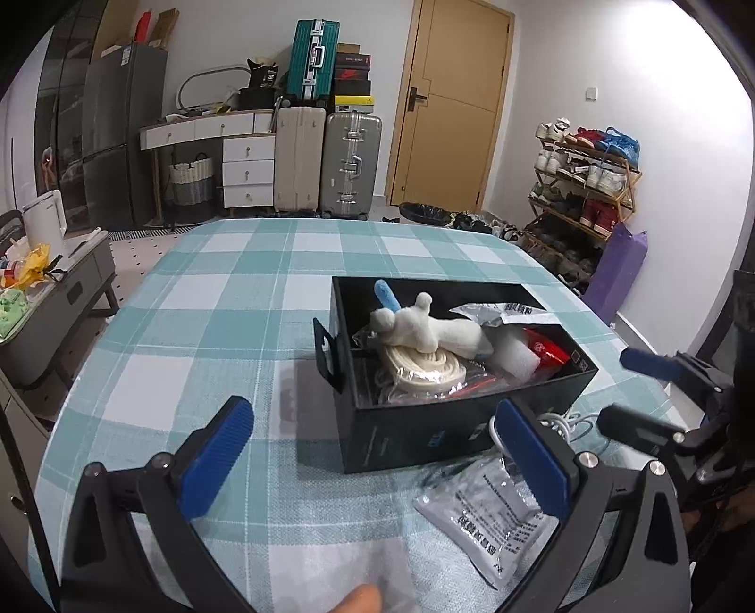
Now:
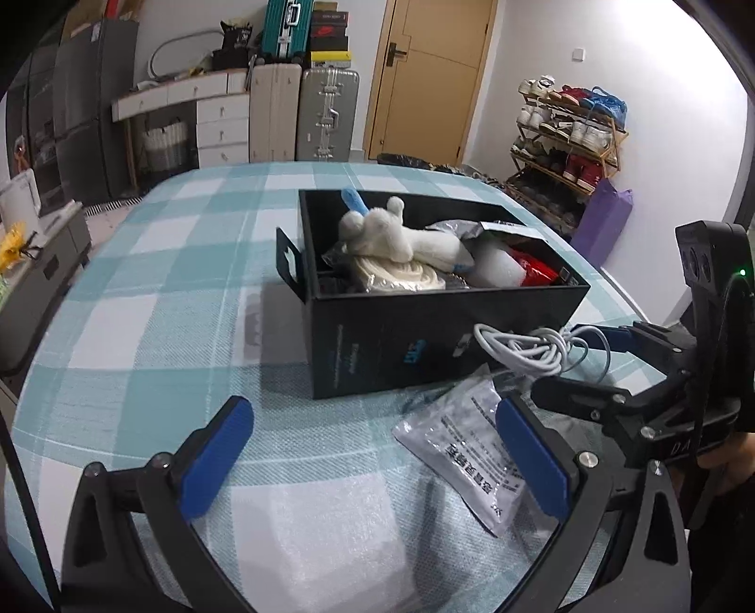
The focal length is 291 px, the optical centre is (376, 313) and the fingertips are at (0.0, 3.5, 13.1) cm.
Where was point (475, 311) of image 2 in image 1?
[491, 403]
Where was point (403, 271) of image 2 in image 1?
[428, 361]
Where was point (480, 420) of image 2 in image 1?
[489, 494]
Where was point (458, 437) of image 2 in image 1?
[470, 508]
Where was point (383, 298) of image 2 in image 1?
[413, 405]
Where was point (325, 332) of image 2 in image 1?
[362, 431]
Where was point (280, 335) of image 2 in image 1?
[314, 413]
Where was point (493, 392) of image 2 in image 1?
[503, 469]
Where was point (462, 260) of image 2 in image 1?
[482, 350]
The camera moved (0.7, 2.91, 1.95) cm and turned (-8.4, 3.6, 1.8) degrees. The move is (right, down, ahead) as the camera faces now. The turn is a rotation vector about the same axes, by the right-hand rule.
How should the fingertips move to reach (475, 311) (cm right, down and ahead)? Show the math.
Match in image 1: (491, 403)
Lens distortion: too large to triangulate
Depth by eye ~ 13.5 cm
Right of the camera ~ 4.8 cm
Down from the camera ~ -0.1 cm
Offset = (right, down, depth) - fingertips = (4.8, -0.1, 13.5) - (0.0, 3.5, 13.1) = (4.8, -3.6, 0.4) cm
Is that point where the fingertips would close? no
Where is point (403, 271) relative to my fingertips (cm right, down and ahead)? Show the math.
Match in image 1: (428, 361)
Lens distortion: small
Without the rotation = (428, 361) rotated by (8.4, -3.6, -1.8) degrees = (410, 316)
Disparity in y = 316 - 271 = 45 px
Pixels from centre = 316 - 313 = 3 px
Depth = (focal length * move down - pixels from centre * move ahead) / disparity = (291 * 2.91 - 3 * 1.95) / 45 = (846.81 - 5.85) / 45 = 840.96 / 45 = 18.7 cm
Right of the camera = (x - centre x) * depth / focal length = (403 - 376) * 18.7 / 291 = 1.7 cm
Down from the camera = (y - centre y) * depth / focal length = (271 - 313) * 18.7 / 291 = -2.7 cm
Offset = (right, down, depth) - fingertips = (1.7, -2.7, 18.7) - (0.0, 3.5, 13.1) = (1.7, -6.2, 5.6) cm
Is that point where the fingertips would close? no
